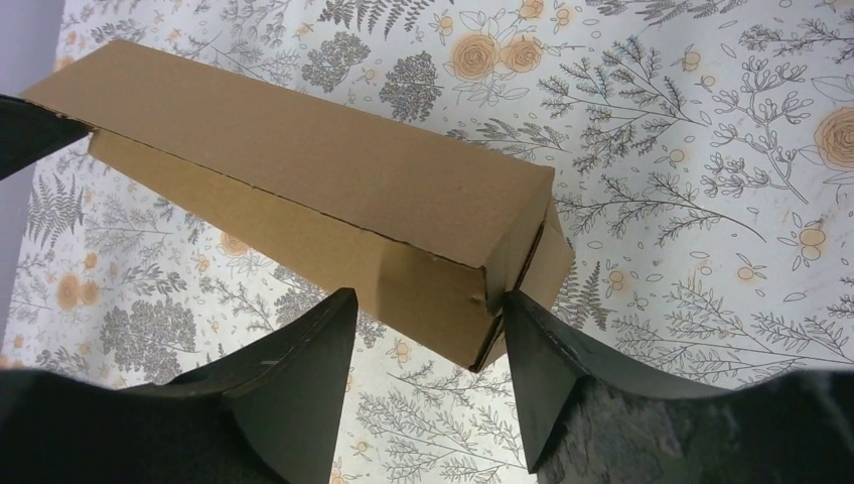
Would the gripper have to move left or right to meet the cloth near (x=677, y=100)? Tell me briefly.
Right, judging by the image.

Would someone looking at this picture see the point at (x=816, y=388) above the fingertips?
No.

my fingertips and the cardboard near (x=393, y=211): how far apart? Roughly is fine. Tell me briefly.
Around 3 cm, I'd say.

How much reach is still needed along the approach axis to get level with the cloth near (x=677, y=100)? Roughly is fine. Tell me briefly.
It's 19 cm.

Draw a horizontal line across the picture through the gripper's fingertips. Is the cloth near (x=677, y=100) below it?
No.

